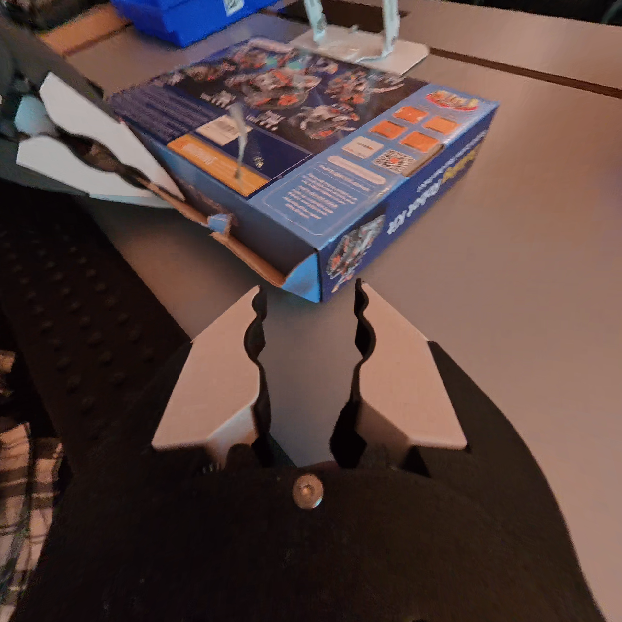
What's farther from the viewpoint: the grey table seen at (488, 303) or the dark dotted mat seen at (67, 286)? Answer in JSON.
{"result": "dark dotted mat"}

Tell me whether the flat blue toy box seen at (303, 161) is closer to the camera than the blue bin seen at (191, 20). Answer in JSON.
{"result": true}

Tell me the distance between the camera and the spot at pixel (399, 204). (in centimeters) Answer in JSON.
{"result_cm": 19.1}

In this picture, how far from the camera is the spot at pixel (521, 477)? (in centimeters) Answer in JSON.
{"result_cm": 5.6}

